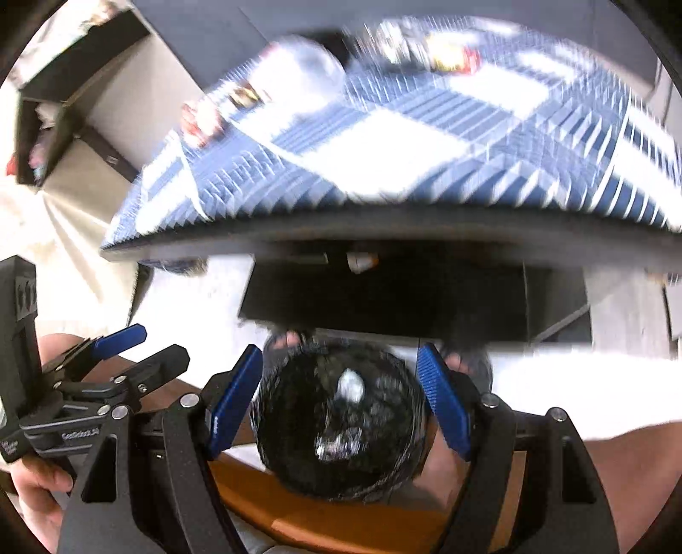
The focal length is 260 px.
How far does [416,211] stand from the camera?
4.60 inches

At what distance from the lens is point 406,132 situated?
14.4 centimetres

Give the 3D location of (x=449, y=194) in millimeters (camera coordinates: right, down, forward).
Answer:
(52, -42, 109)

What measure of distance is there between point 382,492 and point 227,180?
397mm

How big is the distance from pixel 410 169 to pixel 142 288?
1.166 metres

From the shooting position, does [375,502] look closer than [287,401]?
Yes

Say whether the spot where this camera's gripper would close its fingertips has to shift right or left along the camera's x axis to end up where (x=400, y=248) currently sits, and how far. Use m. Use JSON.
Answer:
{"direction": "right", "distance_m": 0.030}

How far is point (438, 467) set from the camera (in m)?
0.275

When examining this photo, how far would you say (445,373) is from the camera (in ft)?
0.293

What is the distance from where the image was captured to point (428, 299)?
1.476 feet

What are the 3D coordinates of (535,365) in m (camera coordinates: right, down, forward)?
(0.377, 0.157, 0.377)

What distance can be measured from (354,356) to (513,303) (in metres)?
0.303

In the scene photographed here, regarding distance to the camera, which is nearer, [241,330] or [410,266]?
[410,266]

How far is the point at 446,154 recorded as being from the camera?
124mm

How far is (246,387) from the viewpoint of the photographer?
3.67 inches

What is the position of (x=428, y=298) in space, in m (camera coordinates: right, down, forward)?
(0.162, 0.028, 0.450)

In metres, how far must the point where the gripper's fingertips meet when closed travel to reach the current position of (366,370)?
0.332

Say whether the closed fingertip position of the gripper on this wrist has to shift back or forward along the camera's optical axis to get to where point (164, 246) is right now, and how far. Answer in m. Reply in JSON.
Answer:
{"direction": "forward", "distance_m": 0.061}

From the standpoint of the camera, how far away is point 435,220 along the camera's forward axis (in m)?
0.113

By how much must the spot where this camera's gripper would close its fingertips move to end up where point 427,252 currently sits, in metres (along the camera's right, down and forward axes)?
(0.045, -0.052, -0.002)

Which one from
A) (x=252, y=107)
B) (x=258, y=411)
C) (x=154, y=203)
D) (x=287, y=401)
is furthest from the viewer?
(x=287, y=401)

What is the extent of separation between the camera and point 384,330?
1.500 feet

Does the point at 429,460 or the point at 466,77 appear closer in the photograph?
the point at 466,77

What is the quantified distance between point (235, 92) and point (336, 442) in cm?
54.9

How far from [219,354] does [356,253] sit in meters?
0.614

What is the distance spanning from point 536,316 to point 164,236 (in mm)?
513

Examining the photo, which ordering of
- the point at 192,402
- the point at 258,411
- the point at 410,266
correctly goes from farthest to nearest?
the point at 410,266
the point at 258,411
the point at 192,402
